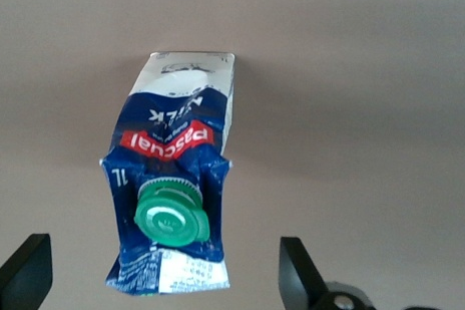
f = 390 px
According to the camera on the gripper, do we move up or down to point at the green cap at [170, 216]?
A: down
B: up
B
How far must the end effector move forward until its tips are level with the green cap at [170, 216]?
0.007 m
